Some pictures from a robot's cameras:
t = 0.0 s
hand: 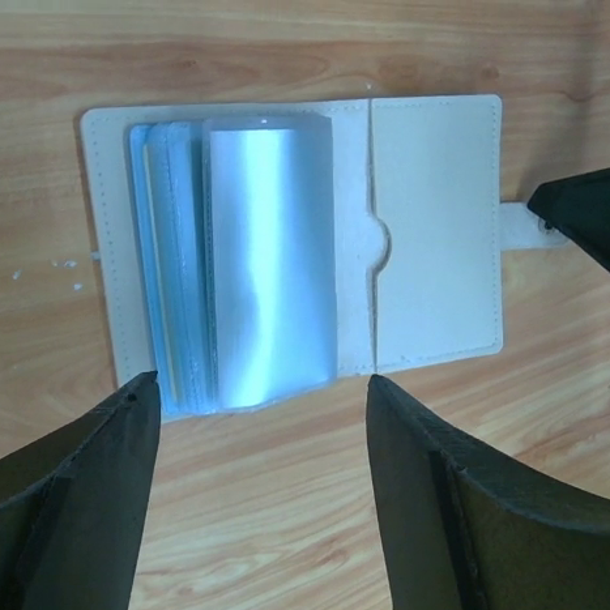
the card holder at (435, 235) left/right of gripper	right
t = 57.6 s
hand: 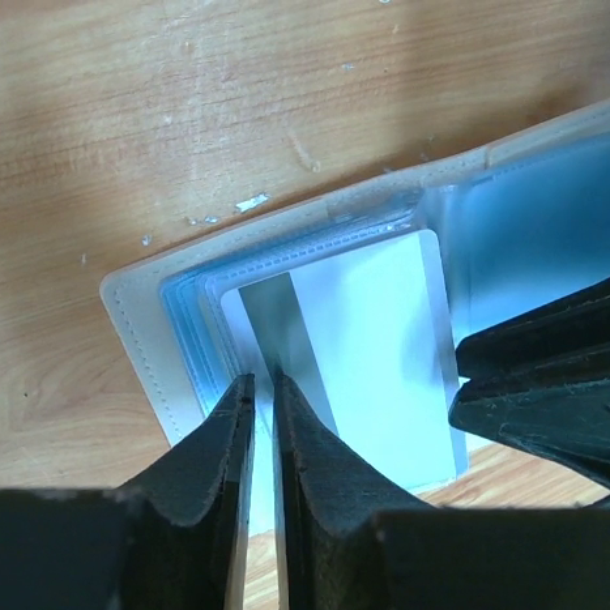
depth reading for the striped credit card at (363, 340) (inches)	6
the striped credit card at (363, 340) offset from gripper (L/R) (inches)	right by 1
